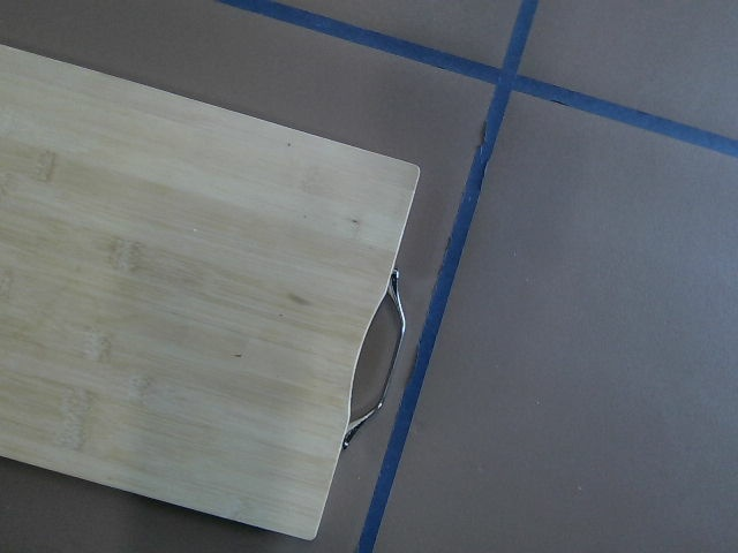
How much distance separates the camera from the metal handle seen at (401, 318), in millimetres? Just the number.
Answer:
337
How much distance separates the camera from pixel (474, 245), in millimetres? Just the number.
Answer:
340
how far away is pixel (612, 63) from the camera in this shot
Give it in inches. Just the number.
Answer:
13.4
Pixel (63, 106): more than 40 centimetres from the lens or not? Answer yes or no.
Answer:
No
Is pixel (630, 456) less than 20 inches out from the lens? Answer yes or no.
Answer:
Yes
